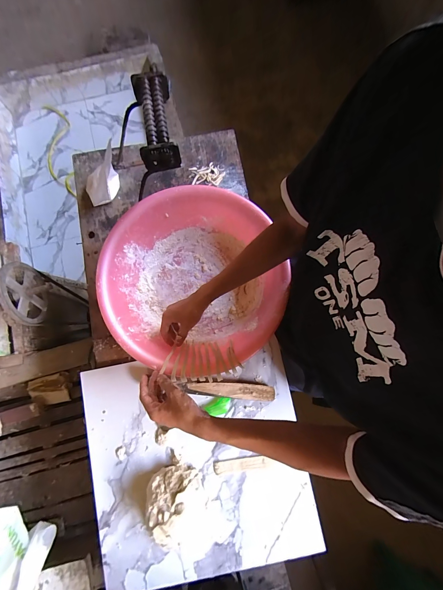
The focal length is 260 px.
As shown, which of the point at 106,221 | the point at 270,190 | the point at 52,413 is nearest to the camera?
the point at 106,221

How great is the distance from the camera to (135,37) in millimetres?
1582

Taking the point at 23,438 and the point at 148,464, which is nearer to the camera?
the point at 148,464

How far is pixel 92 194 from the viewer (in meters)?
0.69

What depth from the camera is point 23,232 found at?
61.48 inches

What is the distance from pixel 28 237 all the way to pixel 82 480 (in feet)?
4.57

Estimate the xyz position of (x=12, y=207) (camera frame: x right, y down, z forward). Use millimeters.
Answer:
(-1238, -517, 1524)

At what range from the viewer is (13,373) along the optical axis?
0.86m

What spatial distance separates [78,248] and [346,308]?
1627 mm

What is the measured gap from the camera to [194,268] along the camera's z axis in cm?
67.8

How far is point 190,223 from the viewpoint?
670 millimetres

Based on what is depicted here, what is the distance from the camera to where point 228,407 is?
24.12 inches

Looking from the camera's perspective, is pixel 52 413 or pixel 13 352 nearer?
pixel 13 352

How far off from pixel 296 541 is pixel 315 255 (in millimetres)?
640

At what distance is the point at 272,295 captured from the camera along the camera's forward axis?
57.7cm

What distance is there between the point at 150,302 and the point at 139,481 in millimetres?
422

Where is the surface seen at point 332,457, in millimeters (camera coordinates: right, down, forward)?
(154, 227, 357)

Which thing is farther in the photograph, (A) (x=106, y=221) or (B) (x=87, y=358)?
(B) (x=87, y=358)

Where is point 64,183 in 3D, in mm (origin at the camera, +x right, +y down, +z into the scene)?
(-1022, -728, 1677)

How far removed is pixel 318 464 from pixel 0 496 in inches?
48.37

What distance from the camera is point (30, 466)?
967 mm

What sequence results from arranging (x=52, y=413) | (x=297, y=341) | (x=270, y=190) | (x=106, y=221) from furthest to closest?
(x=270, y=190) > (x=52, y=413) > (x=106, y=221) > (x=297, y=341)

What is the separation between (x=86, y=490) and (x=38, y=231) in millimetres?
1453
